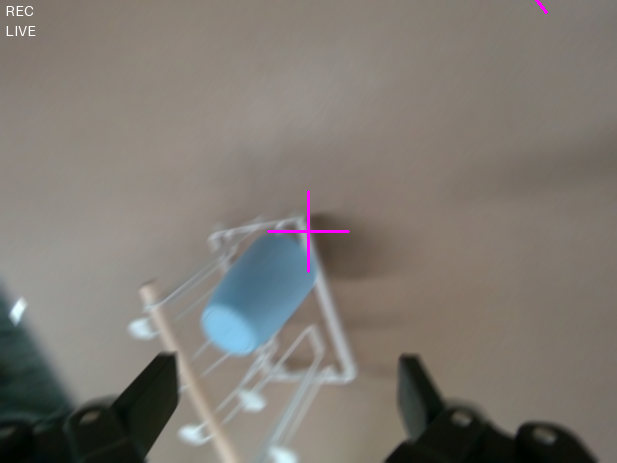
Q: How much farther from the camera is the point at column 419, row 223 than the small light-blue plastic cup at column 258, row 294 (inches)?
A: Around 2.4 in, I think.
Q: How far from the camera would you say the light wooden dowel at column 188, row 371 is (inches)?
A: The depth is 13.0 in.
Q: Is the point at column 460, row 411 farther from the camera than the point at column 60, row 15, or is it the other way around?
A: the point at column 60, row 15
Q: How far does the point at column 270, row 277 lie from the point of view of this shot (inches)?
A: About 12.9 in from the camera.
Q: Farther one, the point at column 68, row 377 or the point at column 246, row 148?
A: The point at column 68, row 377, I'd say.
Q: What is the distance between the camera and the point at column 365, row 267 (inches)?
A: It's about 16.5 in away.
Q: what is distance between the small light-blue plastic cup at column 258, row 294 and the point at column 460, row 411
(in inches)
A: It's about 8.7 in.
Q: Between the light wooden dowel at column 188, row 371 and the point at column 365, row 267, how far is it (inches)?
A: They're about 8.3 in apart.
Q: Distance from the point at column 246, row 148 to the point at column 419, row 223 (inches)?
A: Close to 8.1 in.
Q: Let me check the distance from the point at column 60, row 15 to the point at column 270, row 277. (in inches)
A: 16.5 in
